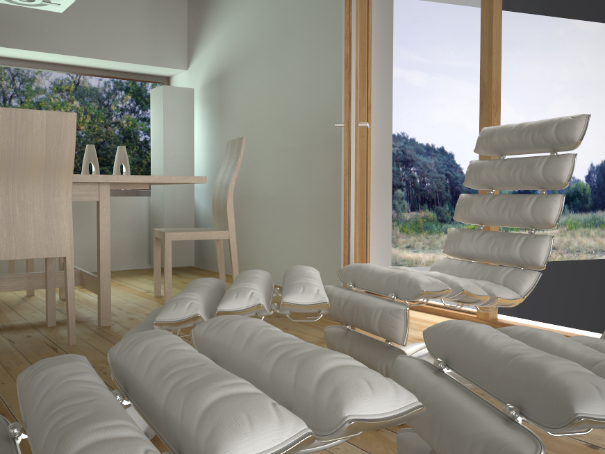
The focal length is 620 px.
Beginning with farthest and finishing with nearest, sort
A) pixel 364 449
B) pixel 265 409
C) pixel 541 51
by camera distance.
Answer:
pixel 541 51 > pixel 364 449 > pixel 265 409

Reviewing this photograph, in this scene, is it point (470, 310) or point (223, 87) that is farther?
point (223, 87)

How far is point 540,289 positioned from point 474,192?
17.0 metres

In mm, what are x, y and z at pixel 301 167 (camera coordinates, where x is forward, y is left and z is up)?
(4187, 10, 405)

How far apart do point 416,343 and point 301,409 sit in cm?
180

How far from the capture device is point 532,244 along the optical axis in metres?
2.29

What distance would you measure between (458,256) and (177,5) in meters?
3.93

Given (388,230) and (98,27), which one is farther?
(98,27)

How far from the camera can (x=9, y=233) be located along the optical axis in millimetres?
2550

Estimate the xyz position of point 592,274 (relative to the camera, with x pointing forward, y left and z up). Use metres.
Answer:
(2.73, -1.27, -0.21)

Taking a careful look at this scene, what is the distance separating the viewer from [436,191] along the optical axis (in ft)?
61.9

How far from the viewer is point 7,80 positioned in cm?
505

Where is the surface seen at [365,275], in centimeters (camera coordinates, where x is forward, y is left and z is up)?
(232, -24, -18)

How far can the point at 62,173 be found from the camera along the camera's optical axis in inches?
105

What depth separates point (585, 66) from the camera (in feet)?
8.93

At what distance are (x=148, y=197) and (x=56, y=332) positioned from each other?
8.50 ft

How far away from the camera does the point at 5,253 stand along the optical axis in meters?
2.54

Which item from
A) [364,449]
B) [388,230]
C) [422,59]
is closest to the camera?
[364,449]

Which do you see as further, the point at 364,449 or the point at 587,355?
the point at 364,449

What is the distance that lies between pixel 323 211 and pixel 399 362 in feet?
8.71

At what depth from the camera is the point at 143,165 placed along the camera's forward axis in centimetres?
579

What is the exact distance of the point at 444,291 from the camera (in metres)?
2.05

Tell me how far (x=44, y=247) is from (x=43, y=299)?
52.8 inches
